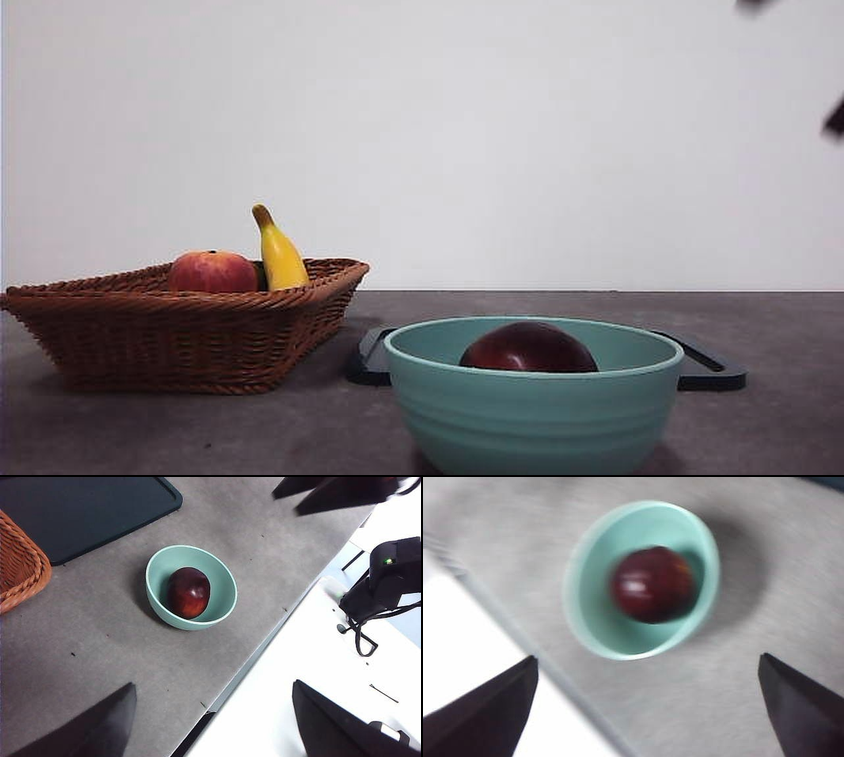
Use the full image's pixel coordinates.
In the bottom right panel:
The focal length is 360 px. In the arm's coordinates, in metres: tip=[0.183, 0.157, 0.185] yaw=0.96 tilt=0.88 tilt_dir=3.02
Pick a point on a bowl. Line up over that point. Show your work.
Bowl: at (586, 605)
Going straight down, the gripper lands at: (756, 695)
Offset right in the image: about -0.113 m
Offset up in the image: about 0.066 m
Image right, in the arm's axes = (cos(yaw), sin(yaw)) = (cos(0.96), sin(0.96)) = (0.574, 0.819)
Image up, in the arm's axes = (-sin(yaw), cos(yaw)) = (-0.819, 0.574)
Move = offset right * image right + offset up * image up = -0.113 * (0.574, 0.819) + 0.066 * (-0.819, 0.574) = (-0.119, -0.055) m
Goal = tip + move = (0.183, 0.157) + (-0.119, -0.055) = (0.064, 0.102) m
Distance to move = sqrt((-0.119)^2 + (-0.055)^2) = 0.131 m
Already lined up (within 0.02 m)? 0.131 >= 0.02, so no
